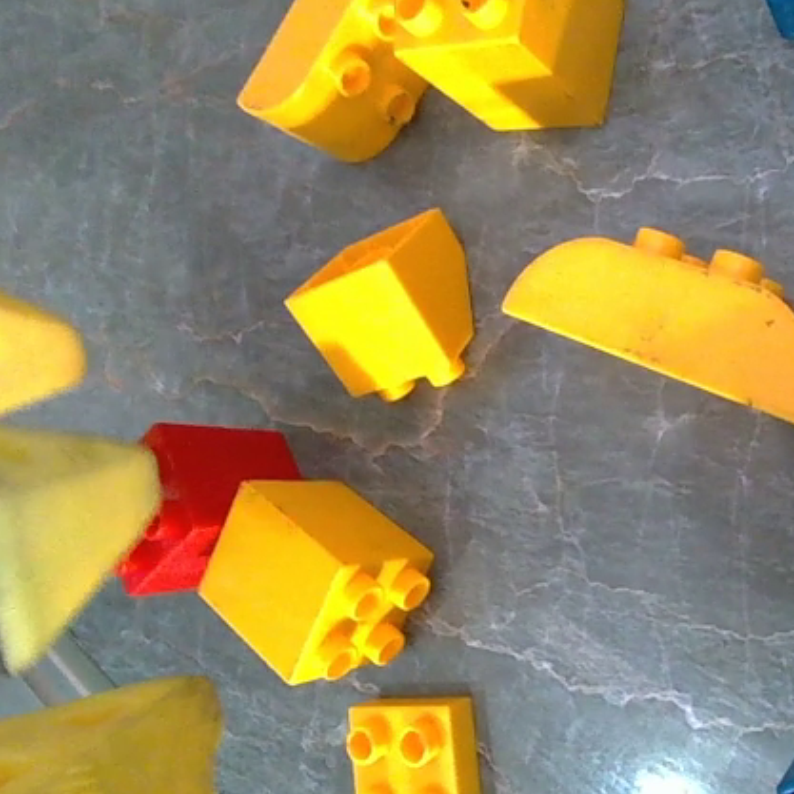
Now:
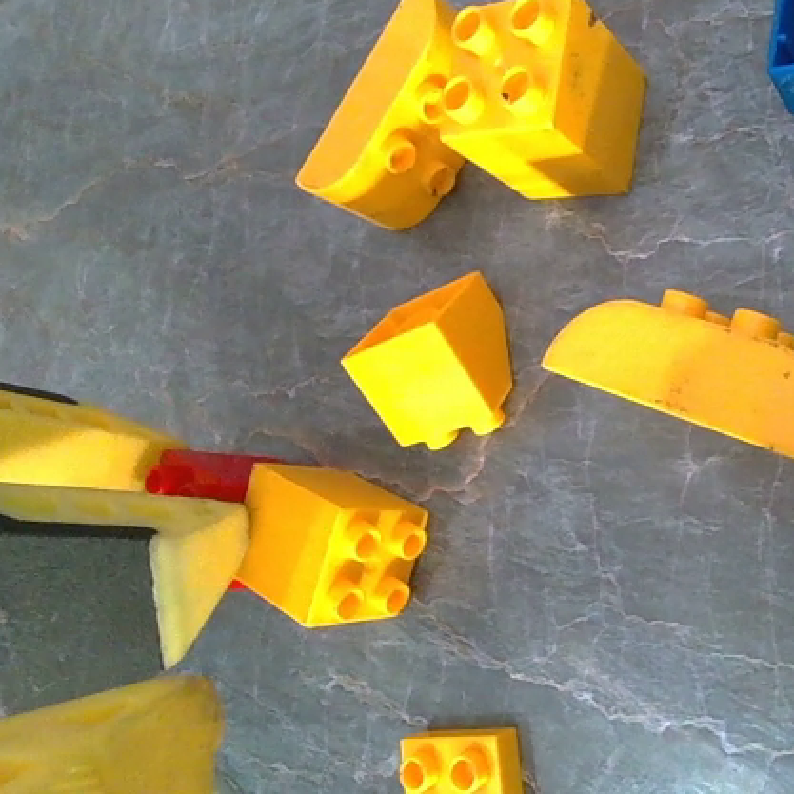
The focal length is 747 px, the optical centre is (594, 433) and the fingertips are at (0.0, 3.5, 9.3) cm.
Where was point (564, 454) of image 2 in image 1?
[527, 408]
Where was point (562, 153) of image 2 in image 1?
[530, 74]
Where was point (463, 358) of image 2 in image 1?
[419, 303]
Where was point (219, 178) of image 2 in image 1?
[162, 102]
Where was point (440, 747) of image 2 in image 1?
[391, 716]
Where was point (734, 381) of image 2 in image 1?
[711, 330]
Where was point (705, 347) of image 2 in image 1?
[681, 292]
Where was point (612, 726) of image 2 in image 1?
[571, 697]
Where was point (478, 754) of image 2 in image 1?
[430, 725]
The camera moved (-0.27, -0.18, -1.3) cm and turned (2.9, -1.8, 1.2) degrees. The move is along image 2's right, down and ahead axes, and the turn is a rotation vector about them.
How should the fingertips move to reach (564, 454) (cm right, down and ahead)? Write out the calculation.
Match in image 1: (527, 408)
Lens distortion: small
Without the rotation = (527, 408) rotated by (-2.9, 1.8, -1.2) degrees = (551, 447)
Disparity in x = 551 − 564 = -13 px
Pixels from centre = 551 − 594 = -43 px
Depth = (focal length × move right − pixels from centre × move ahead) ÷ disparity = (747 × (-0.27) − (-43) × (-1.3)) ÷ (-13) = (-201.69 − 55.9) ÷ (-13) = -257.59 ÷ (-13) = 19.8 cm
Right of the camera = (x − centre x) × depth ÷ focal length = (564 − 594) × 19.8 ÷ 747 = -0.8 cm
Down from the camera = (y − centre y) × depth ÷ focal length = (454 − 433) × 19.8 ÷ 747 = 0.6 cm
From the fingertips = (right, down, depth) − fingertips = (-0.8, 0.6, 19.8) − (0.0, 3.5, 9.3) = (-0.8, -2.9, 10.5) cm
Would the fingertips close on that exact spot? no
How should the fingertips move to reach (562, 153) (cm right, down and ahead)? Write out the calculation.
Match in image 1: (530, 74)
Lens distortion: small
Without the rotation = (530, 74) rotated by (-2.9, 1.8, -1.2) degrees = (548, 121)
Disparity in y = 121 − 153 = -32 px
Pixels from centre = 121 − 433 = -312 px
Depth = (focal length × move down − pixels from centre × move ahead) ÷ disparity = (747 × (-0.18) − (-312) × (-1.3)) ÷ (-32) = (-134.46 − 405.6) ÷ (-32) = -540.06 ÷ (-32) = 16.9 cm
Right of the camera = (x − centre x) × depth ÷ focal length = (562 − 594) × 16.9 ÷ 747 = -0.7 cm
Down from the camera = (y − centre y) × depth ÷ focal length = (153 − 433) × 16.9 ÷ 747 = -6.3 cm
From the fingertips = (right, down, depth) − fingertips = (-0.7, -6.3, 16.9) − (0.0, 3.5, 9.3) = (-0.7, -9.8, 7.6) cm
Would the fingertips close on that exact spot? no
